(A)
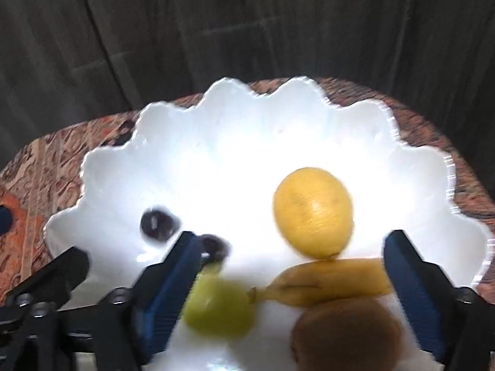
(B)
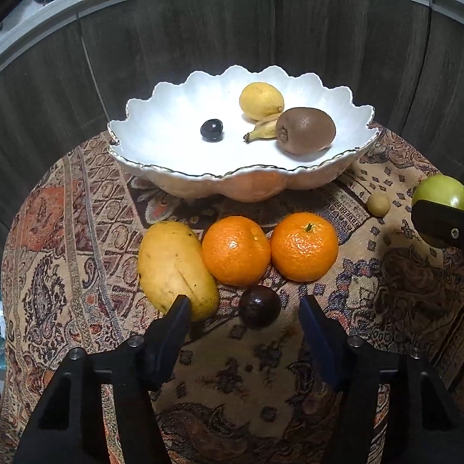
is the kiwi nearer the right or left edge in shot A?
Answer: right
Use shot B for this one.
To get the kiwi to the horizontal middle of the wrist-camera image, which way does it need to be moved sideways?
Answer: left
